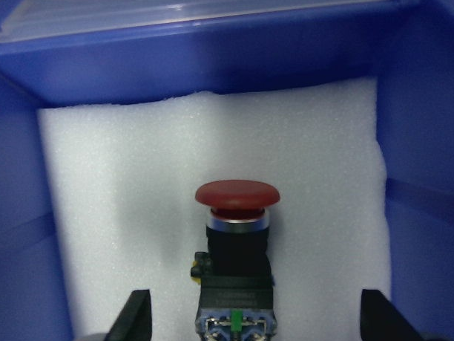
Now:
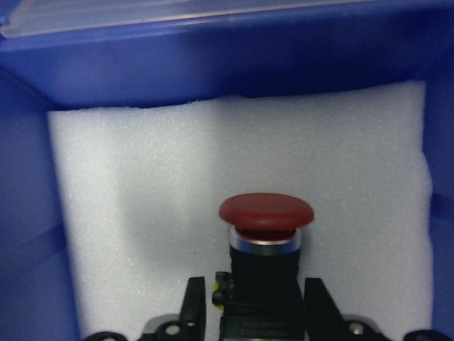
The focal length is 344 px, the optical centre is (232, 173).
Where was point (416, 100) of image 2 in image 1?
[369, 94]
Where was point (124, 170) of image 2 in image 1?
[108, 161]
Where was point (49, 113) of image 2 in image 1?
[38, 110]
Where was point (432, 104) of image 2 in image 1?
[382, 97]
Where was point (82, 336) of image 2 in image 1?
[71, 316]
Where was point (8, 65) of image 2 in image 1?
[1, 66]
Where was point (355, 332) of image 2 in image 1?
on the gripper
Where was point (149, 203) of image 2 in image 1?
[131, 191]
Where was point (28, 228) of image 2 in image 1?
[20, 212]
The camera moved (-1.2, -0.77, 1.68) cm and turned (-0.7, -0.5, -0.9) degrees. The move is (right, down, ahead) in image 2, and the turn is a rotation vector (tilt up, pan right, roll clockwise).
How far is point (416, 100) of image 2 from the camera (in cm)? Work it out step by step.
In image 1: (369, 94)
Lens distortion: small
Corrected for the turn = (369, 94) rotated by (0.7, 0.5, 0.9) degrees = (374, 91)
Parallax in x = 374 − 416 = -42 px
Pixels from centre = 374 − 232 = 142 px
Depth = (focal length × move right − pixels from centre × move ahead) / parallax = (344 × (-1.2) − 142 × 1.68) / (-42) = (-412.8 − 238.56) / (-42) = -651.36 / (-42) = 15.5 cm
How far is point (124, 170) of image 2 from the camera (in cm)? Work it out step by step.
In image 1: (108, 161)
Lens distortion: small
Corrected for the turn = (108, 161) rotated by (0.7, 0.5, 0.9) degrees = (112, 155)
Parallax in y = 155 − 170 = -15 px
Pixels from centre = 155 − 173 = -18 px
Depth = (focal length × move down − pixels from centre × move ahead) / parallax = (344 × (-0.77) − (-18) × 1.68) / (-15) = (-264.88 − (-30.24)) / (-15) = -234.64 / (-15) = 15.6 cm
